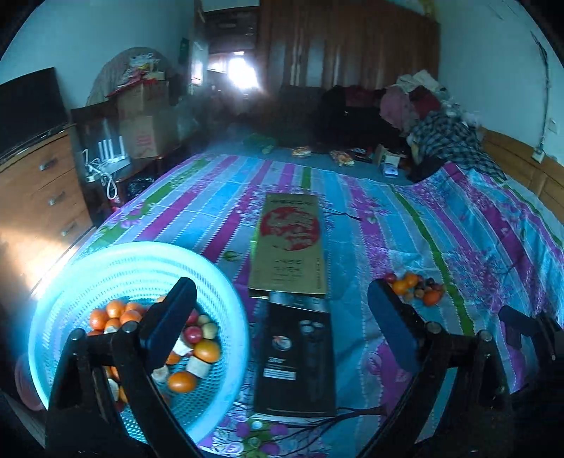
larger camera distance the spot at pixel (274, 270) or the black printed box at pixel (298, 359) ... spot at pixel (274, 270)
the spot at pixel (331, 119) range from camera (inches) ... 59.9
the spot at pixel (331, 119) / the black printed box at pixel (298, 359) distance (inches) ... 65.8
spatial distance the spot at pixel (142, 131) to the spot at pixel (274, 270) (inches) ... 60.5
